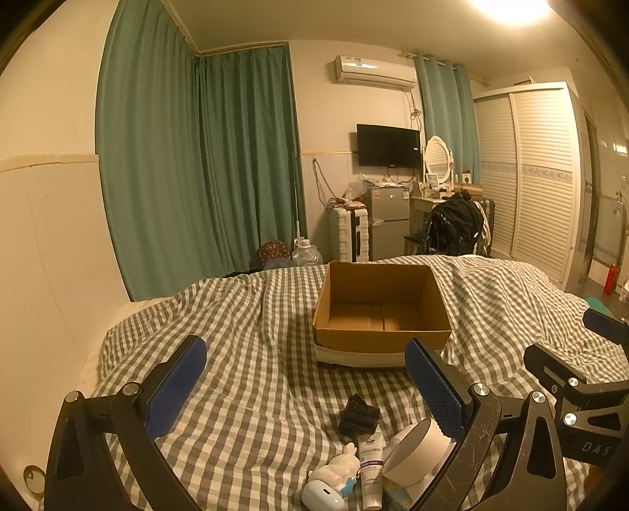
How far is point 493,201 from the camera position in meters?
2.17

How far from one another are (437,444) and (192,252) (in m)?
1.70

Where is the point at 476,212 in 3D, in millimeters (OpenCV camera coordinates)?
(1118, -372, 1261)

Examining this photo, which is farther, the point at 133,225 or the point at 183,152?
the point at 183,152

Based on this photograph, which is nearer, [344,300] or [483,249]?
[344,300]

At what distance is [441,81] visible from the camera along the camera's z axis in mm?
1832

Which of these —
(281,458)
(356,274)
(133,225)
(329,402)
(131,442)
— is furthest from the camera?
(133,225)

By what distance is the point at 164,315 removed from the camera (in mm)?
419

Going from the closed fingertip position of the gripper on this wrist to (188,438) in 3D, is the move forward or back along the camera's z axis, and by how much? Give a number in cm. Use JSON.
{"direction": "forward", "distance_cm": 4.9}

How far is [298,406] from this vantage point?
1.050ft

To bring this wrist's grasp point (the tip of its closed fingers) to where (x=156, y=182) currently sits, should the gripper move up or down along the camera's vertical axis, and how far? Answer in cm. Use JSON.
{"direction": "up", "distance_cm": 50.4}

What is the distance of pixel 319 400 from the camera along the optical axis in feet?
1.08

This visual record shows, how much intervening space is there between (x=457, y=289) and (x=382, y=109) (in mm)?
2307

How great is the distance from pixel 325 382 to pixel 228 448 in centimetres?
21.3

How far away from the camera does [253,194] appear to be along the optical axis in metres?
2.25

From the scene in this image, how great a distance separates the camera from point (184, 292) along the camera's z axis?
45.6cm

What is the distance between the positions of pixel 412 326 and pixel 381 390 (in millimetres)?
169

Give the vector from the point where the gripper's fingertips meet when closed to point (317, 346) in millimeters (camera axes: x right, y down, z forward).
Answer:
(20, 88, 238)

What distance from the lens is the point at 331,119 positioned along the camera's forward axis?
2.02m

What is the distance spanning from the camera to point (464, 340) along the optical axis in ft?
1.18

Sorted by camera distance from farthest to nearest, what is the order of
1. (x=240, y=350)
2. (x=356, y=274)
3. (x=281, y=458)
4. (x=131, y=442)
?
(x=356, y=274), (x=240, y=350), (x=281, y=458), (x=131, y=442)

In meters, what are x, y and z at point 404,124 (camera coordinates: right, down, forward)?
(1.058, -1.536, 2.080)

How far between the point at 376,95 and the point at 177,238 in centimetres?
229.5

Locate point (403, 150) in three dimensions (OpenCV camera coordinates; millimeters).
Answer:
(1015, -1215, 2126)

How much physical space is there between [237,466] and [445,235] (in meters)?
1.62

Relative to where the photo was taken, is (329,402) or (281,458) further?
(329,402)

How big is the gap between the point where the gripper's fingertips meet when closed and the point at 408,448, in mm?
186
